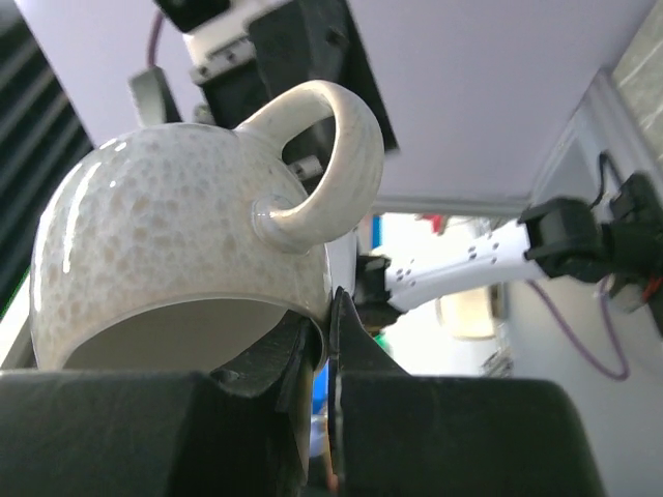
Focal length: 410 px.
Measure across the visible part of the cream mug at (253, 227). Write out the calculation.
True span ~ 9.5 cm
Endpoints: (31, 290), (376, 193)
Span in the image = sqrt((376 - 31)**2 + (290 - 193)**2) = 358 px
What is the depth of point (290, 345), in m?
0.091
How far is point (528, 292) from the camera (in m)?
0.798
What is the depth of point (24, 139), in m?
2.100
